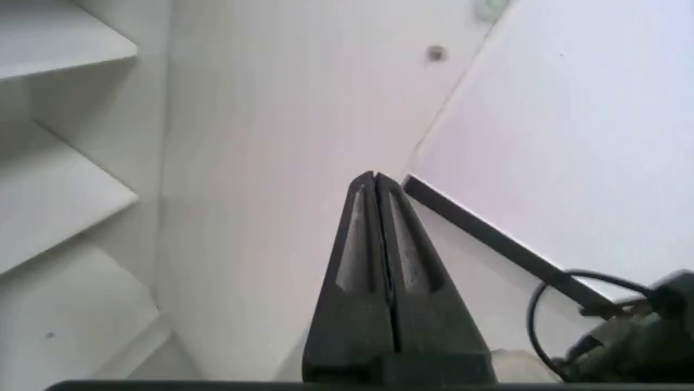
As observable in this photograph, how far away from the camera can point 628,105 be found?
1.902ft

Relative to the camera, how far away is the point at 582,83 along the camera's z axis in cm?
59.5
